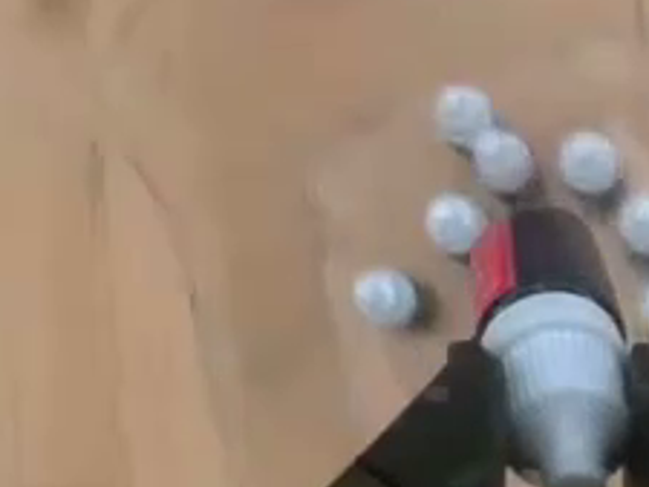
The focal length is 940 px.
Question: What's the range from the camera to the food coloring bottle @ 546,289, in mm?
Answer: Its depth is about 112mm.

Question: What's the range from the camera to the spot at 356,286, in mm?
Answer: Its depth is about 318mm.

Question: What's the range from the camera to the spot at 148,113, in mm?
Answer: Its depth is about 392mm.

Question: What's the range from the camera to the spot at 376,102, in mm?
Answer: Its depth is about 356mm.

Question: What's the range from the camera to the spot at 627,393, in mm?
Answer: Its depth is about 98mm.

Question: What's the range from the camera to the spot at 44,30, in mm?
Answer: Its depth is about 420mm.

